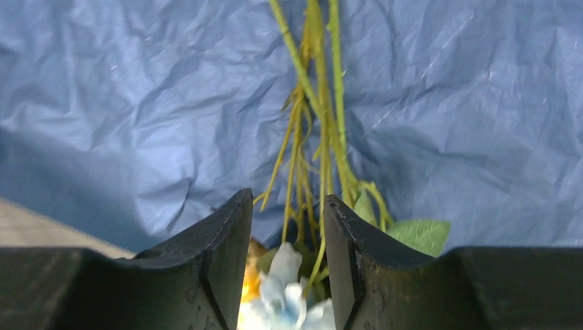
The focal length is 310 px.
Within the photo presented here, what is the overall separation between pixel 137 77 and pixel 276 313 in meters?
0.19

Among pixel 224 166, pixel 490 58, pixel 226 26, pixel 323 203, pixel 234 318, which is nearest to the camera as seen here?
pixel 234 318

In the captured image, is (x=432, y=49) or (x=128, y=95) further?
(x=128, y=95)

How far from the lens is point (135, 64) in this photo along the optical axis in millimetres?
217

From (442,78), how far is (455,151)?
4.7 centimetres

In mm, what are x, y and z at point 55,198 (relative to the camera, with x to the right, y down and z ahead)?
(-166, 24, 215)

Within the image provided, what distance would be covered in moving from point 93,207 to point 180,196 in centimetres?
6.5

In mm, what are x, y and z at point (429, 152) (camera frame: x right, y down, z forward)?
(89, -8, 197)

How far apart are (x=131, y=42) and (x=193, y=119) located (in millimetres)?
66

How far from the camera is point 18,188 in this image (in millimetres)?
201

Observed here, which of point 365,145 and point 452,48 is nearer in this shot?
point 452,48

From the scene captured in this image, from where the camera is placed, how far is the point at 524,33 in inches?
6.12

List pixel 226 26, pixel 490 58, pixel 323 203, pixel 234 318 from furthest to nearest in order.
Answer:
pixel 323 203
pixel 226 26
pixel 490 58
pixel 234 318

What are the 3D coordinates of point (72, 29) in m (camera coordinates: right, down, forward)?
(-0.143, -0.088, 0.199)

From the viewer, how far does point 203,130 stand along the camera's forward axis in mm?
241

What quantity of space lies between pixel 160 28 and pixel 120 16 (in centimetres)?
2.5

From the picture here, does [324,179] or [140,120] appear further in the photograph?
[140,120]

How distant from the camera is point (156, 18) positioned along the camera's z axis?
202mm

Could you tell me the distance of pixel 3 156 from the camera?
0.20 m

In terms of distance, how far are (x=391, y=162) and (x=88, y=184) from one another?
0.23 meters

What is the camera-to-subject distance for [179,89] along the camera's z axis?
22.5 centimetres

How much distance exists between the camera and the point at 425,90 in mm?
180

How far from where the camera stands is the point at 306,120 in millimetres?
210
